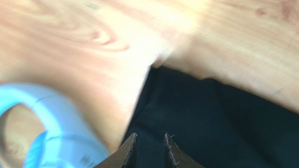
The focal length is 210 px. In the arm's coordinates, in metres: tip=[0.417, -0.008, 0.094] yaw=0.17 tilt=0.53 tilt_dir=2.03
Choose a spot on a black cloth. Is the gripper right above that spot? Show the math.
Black cloth: pixel (241, 129)
Where the gripper would land: (163, 102)
Offset right in the image ≈ 0.085 m
Offset up in the image ≈ -0.025 m
Image right, in the arm's axes = (cos(yaw), sin(yaw)) = (cos(0.17), sin(0.17)) = (0.986, 0.169)
Image up, in the arm's axes = (-sin(yaw), cos(yaw)) = (-0.169, 0.986)
Move = offset right * image right + offset up * image up = 0.085 * (0.986, 0.169) + (-0.025) * (-0.169, 0.986) = (0.088, -0.010) m
New position = tip + move = (0.417, -0.008) + (0.088, -0.010) = (0.505, -0.018) m
Length of the move = sqrt(0.088^2 + (-0.010)^2) = 0.089 m
Lined up (within 0.02 m)? 0.089 >= 0.02, so no
